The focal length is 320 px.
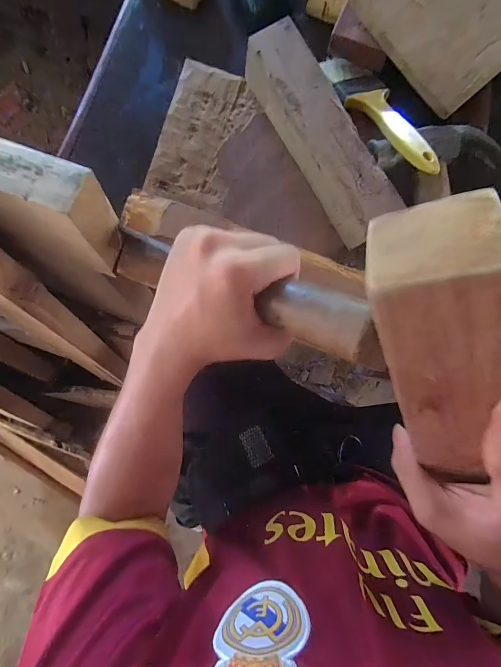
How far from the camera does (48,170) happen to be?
0.706 feet

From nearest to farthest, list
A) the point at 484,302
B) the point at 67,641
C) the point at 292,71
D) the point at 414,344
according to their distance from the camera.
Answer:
the point at 484,302, the point at 414,344, the point at 67,641, the point at 292,71

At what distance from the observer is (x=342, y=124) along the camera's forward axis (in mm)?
268

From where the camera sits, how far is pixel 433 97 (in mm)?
289

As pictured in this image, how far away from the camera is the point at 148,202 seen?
275 mm

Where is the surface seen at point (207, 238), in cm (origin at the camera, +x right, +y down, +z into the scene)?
(-2.3, -5.2, 17.8)

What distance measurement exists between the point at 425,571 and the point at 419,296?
293 millimetres

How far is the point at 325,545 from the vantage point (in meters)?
0.264

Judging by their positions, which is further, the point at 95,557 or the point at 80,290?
the point at 80,290

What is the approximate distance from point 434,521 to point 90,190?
1.067 ft

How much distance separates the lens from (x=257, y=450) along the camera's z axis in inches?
16.40

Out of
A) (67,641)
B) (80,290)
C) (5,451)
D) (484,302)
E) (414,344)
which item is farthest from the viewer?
(5,451)

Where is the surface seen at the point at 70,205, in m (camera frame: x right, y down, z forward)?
(-0.118, -0.084, 0.212)

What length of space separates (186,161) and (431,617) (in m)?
0.408

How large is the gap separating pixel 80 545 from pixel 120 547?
0.030 m

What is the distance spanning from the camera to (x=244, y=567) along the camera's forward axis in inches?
10.31

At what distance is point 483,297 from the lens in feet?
0.346

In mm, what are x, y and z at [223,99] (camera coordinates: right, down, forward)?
(-26, -221, 307)

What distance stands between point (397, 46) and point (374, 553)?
456mm

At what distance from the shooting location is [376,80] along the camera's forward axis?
1.035ft

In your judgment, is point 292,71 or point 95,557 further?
point 292,71

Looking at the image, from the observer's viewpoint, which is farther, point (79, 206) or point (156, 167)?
point (156, 167)

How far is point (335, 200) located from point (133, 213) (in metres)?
0.173
